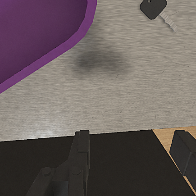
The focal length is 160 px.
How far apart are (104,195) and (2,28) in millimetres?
542

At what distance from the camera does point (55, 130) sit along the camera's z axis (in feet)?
0.773

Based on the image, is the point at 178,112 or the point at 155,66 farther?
the point at 178,112

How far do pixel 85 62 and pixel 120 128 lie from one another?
11.2cm

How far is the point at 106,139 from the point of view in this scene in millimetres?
774

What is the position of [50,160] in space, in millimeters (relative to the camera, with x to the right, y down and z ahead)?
(-202, 265, 664)

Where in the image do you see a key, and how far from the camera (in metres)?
(157, 8), 0.177 metres

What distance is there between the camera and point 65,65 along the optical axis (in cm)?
19.7

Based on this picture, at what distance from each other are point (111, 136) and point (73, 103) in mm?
611

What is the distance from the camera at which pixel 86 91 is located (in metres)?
0.214

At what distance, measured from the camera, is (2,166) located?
64.3 centimetres

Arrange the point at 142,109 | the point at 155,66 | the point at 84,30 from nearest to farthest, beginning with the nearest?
the point at 84,30 → the point at 155,66 → the point at 142,109

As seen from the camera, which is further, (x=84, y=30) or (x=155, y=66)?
(x=155, y=66)

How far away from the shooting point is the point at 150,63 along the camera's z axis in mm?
205

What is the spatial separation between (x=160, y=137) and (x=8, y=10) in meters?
1.171

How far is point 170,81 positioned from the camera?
0.218m

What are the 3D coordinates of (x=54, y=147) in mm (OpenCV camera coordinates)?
(-203, 231, 738)

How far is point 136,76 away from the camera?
21.1 centimetres
